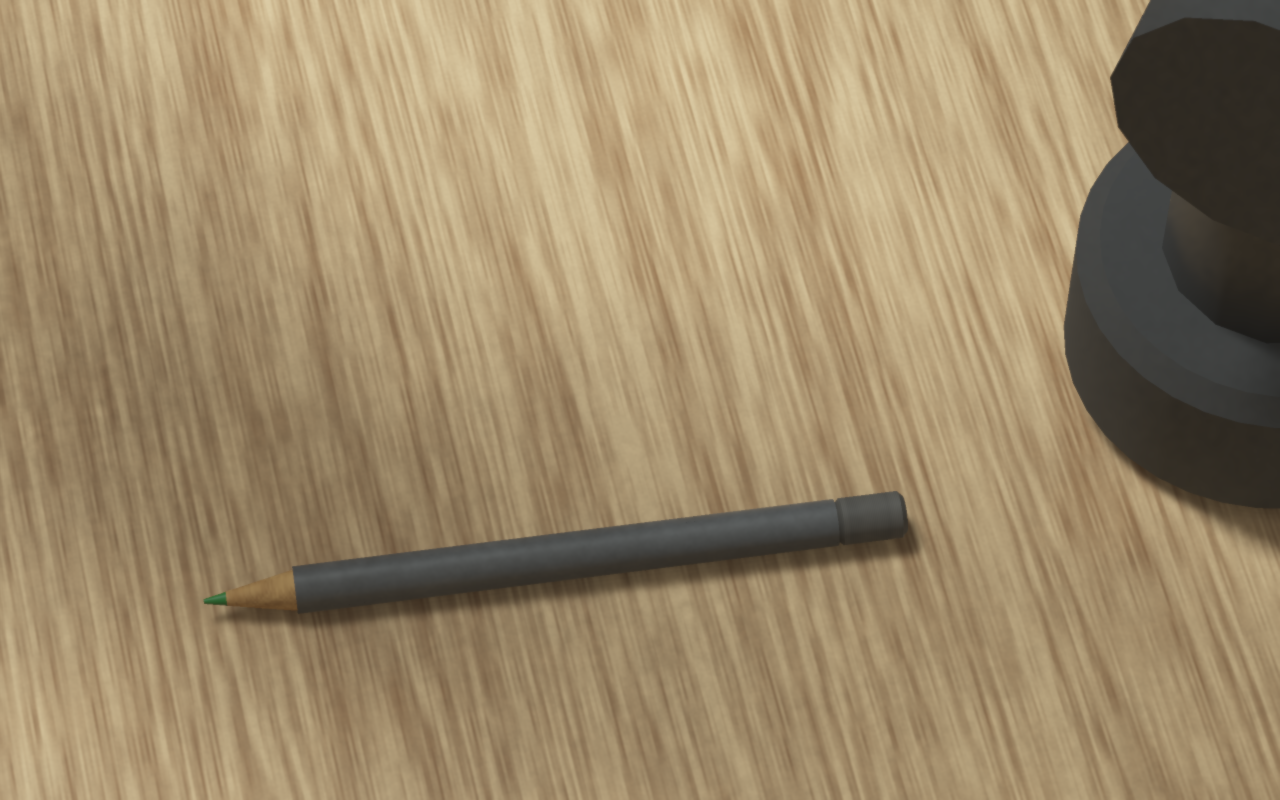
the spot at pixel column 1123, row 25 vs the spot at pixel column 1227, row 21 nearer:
The spot at pixel column 1227, row 21.
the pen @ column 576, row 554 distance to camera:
31.7 inches.
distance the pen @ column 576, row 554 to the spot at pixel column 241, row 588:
2.4 inches.
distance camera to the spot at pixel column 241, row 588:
31.7 inches.
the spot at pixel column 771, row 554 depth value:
32.1 inches.
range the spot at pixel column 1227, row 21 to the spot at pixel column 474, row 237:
7.4 inches.
